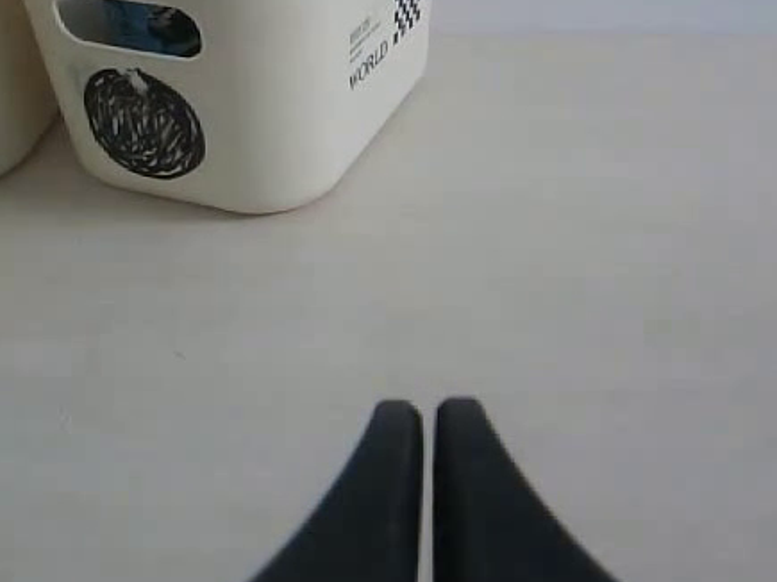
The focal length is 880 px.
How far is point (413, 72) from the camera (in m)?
0.57
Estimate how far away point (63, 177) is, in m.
0.50
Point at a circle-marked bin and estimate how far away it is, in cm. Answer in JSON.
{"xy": [250, 127], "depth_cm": 42.8}
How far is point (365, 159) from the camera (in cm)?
51.7
